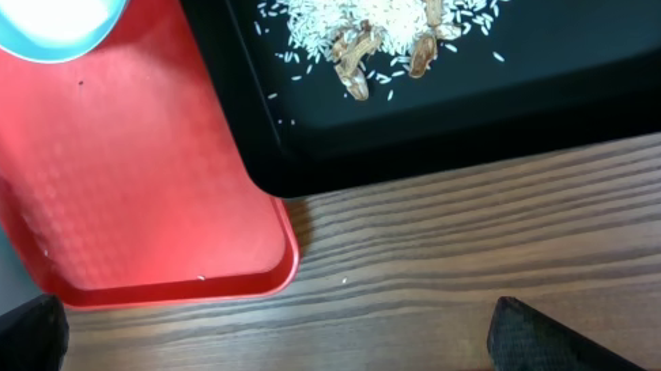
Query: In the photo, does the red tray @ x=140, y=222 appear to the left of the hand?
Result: Yes.
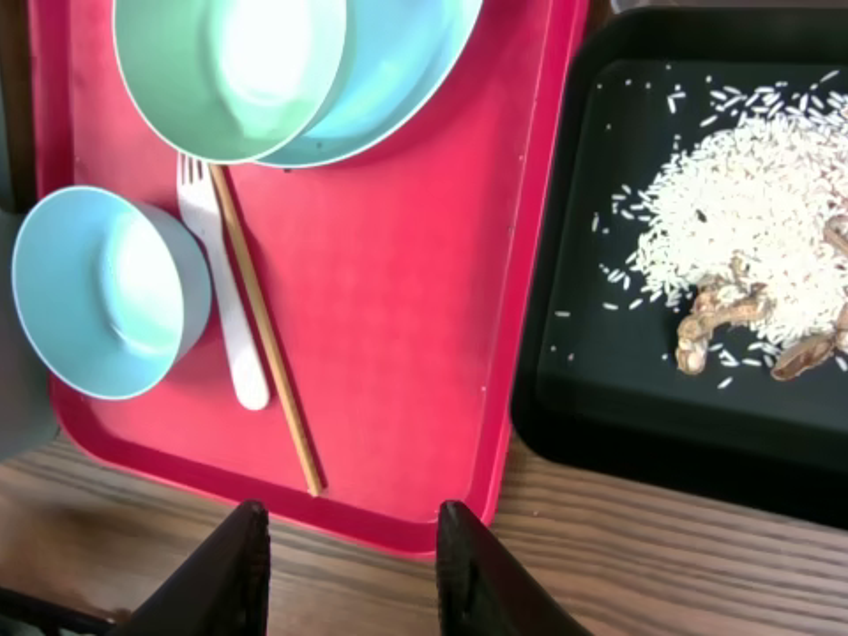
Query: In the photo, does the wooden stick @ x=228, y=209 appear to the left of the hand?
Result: Yes.
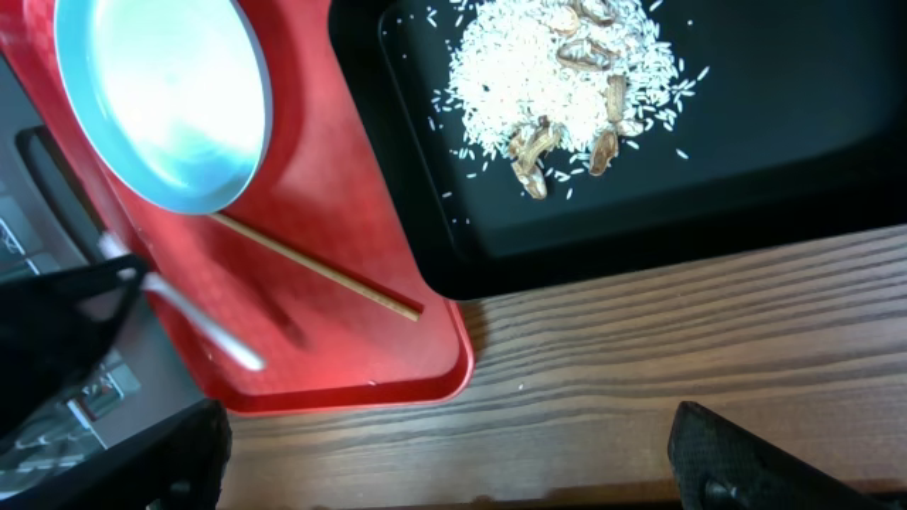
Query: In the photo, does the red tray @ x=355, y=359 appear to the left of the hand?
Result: Yes.
